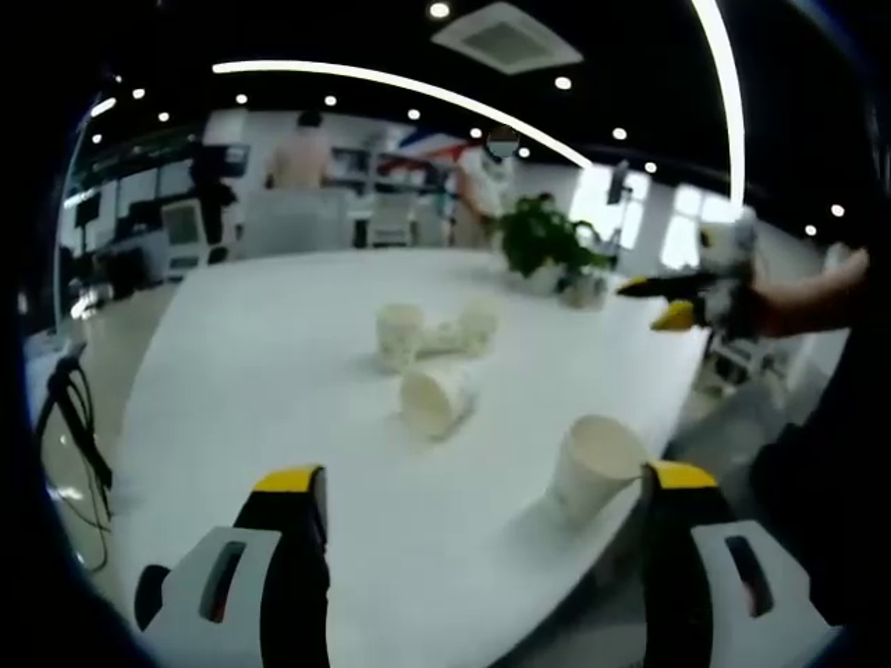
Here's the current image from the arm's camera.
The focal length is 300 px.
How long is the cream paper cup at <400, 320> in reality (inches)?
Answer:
4
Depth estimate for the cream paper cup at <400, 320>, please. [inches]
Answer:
16
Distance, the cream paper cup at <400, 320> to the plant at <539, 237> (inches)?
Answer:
22
